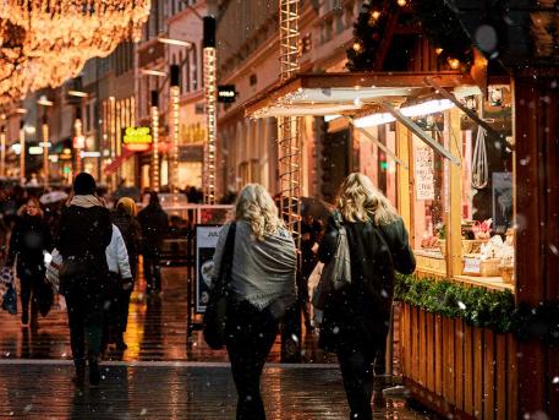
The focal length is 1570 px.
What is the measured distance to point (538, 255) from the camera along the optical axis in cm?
990

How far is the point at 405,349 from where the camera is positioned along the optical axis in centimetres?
1296

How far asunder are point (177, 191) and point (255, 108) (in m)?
32.7

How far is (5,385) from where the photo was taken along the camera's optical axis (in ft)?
45.4

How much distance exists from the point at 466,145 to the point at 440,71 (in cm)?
376

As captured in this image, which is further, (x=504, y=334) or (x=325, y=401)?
(x=325, y=401)

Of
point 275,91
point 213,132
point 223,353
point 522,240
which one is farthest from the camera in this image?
point 213,132

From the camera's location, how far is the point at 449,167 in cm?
1193

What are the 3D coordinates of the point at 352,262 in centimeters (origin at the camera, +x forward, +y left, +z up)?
(988, -46, -33)

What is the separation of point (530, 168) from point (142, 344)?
8.85 meters

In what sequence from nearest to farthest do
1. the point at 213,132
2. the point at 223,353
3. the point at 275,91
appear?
the point at 275,91
the point at 223,353
the point at 213,132

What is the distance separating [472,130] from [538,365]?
4.58m

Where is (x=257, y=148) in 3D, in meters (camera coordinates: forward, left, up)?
(51.09, 0.72, 1.99)

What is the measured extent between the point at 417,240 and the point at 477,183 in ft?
2.78

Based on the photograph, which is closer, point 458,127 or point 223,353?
point 458,127

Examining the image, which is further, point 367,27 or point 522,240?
point 367,27

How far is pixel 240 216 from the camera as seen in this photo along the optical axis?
1001 cm

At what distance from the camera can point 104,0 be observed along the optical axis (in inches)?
1455

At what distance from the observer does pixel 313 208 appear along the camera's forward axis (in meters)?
18.7

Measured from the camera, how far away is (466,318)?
1078 centimetres

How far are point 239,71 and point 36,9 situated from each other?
16.4 meters

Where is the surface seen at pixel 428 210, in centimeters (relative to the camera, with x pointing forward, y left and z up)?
(1418, -135, 0)

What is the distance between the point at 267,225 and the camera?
32.8ft
